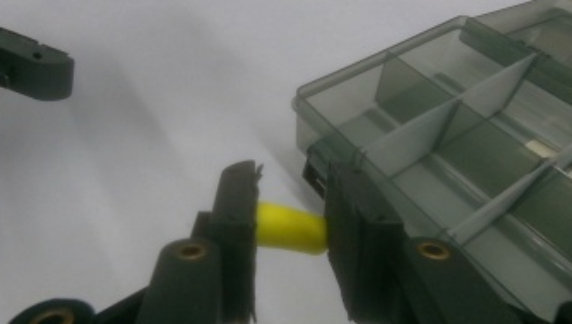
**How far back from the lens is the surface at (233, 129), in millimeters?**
233 mm

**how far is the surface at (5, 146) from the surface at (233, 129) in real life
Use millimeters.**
143 mm

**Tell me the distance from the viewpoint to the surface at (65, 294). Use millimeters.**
166 mm

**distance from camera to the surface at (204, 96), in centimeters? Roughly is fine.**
25 cm

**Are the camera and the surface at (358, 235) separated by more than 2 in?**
yep

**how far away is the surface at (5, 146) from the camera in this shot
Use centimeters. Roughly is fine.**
22 cm

